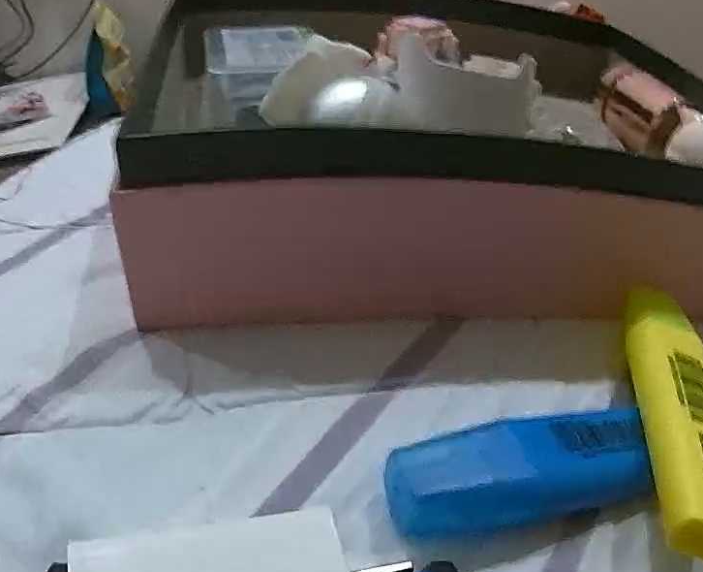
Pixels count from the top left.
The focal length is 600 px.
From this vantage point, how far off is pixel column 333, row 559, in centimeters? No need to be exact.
10
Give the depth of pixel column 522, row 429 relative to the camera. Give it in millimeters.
131
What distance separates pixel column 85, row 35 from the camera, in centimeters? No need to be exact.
112
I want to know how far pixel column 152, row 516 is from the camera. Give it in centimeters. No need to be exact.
12
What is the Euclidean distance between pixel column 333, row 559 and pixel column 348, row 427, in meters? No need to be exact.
0.05
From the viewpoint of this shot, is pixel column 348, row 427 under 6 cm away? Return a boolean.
false
